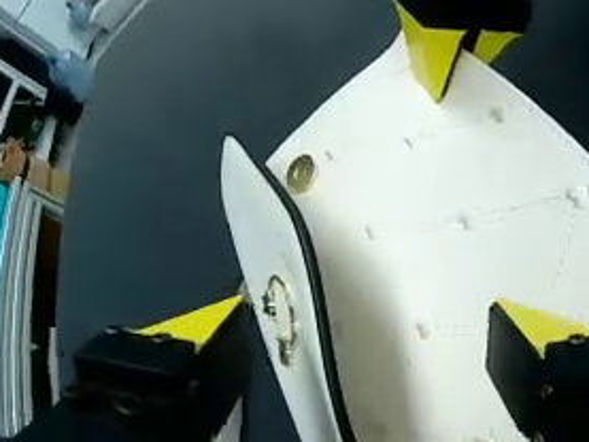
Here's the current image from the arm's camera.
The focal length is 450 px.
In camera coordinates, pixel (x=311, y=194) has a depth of 0.209 metres.
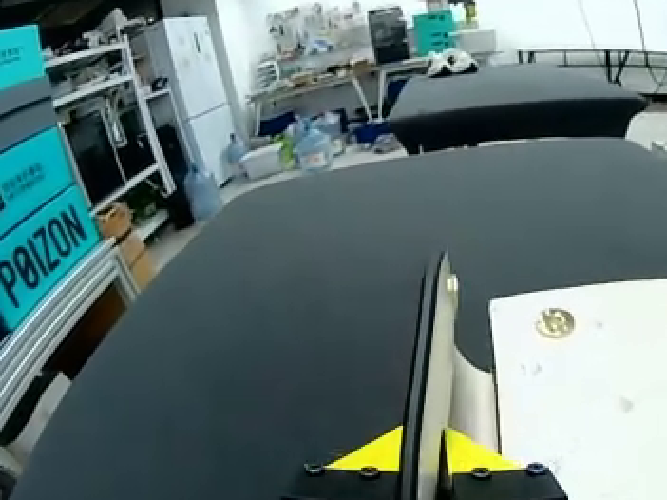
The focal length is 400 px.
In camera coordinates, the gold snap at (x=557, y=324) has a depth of 0.221 metres.
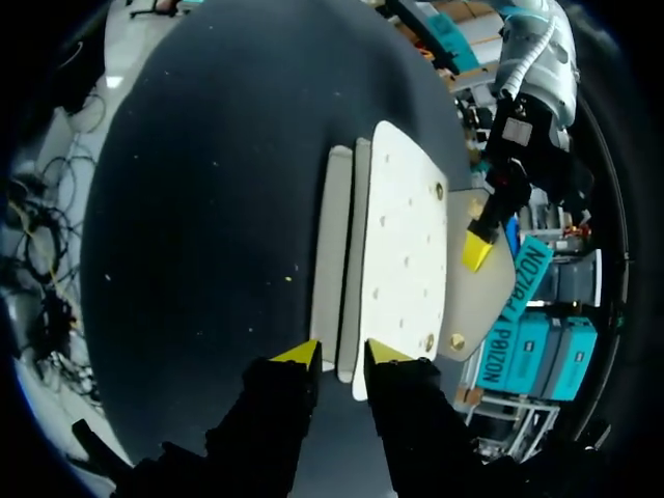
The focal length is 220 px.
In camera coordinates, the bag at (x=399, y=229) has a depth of 0.150 metres.
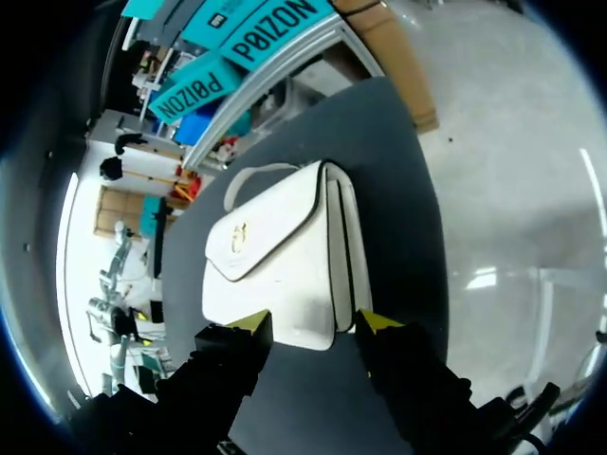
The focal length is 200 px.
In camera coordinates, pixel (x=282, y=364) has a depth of 0.203 metres.
